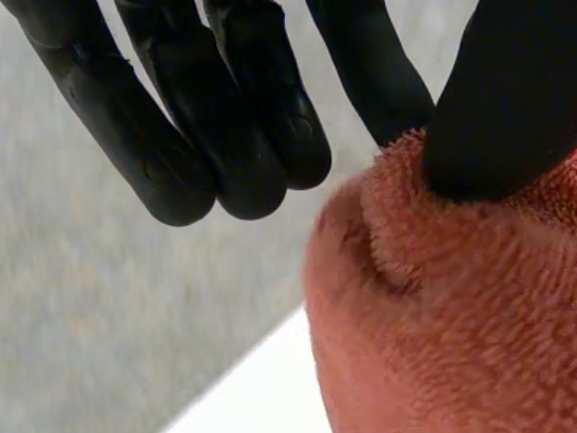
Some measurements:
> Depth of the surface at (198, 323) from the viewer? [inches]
26
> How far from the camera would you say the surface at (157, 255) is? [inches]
26
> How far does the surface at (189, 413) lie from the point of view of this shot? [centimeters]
67
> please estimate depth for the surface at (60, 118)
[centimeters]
60
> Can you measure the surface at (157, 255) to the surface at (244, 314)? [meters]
0.13
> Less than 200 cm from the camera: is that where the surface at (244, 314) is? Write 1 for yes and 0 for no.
1
